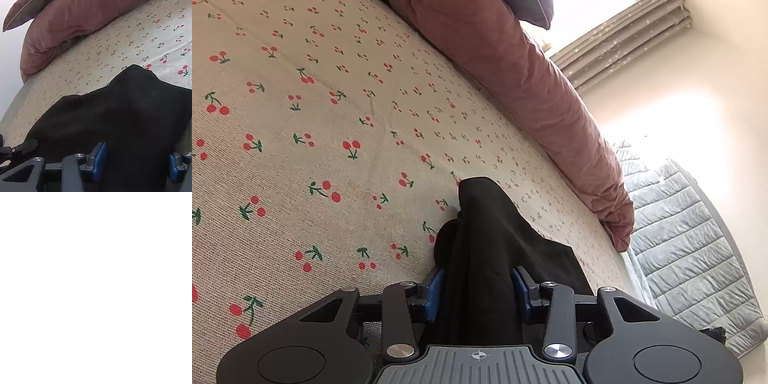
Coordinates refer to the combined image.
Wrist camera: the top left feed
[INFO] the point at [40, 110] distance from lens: 0.493 metres
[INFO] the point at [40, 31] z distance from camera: 0.752 metres
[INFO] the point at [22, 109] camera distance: 0.660 metres
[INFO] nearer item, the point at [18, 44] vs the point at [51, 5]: the point at [51, 5]
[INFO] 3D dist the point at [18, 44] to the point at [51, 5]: 1.020 metres
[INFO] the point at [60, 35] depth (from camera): 0.711 metres
